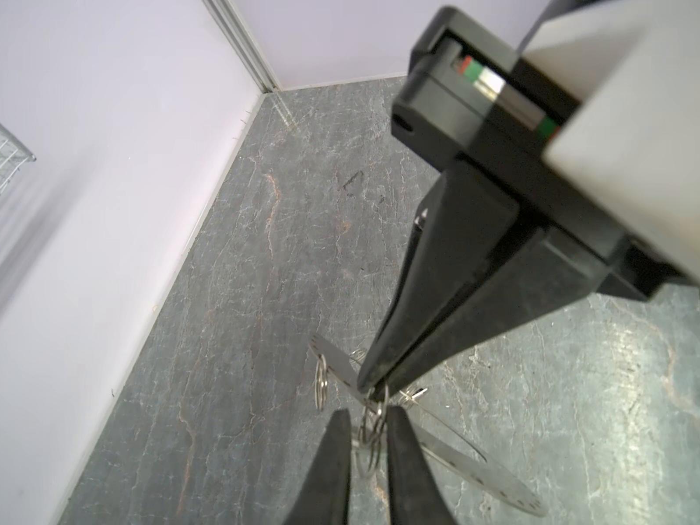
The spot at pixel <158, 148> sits 0.54 meters from the camera.
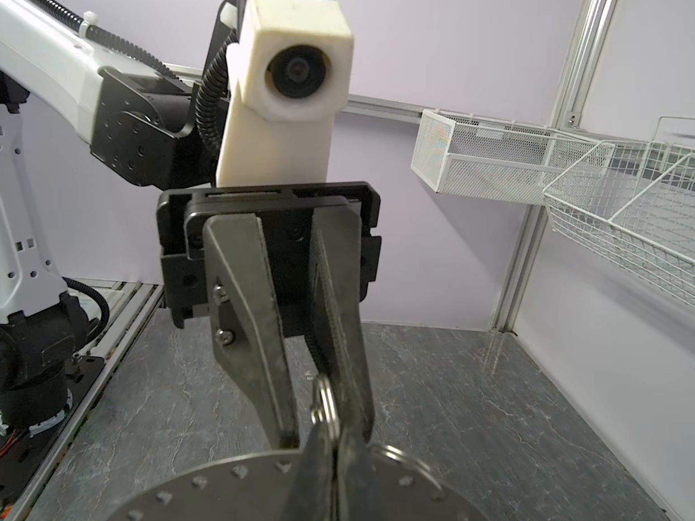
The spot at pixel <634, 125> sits 0.58 meters from the camera.
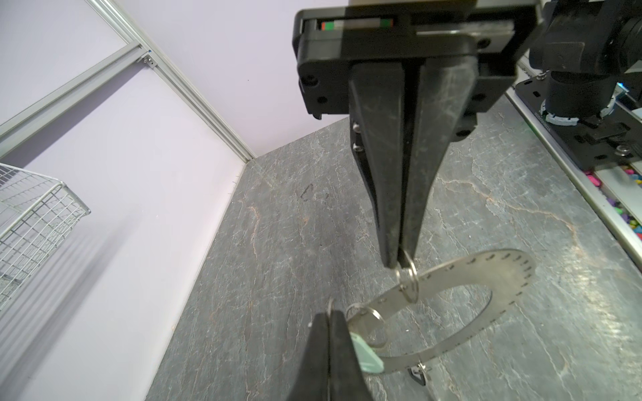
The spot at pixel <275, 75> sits 0.63 meters from the camera.
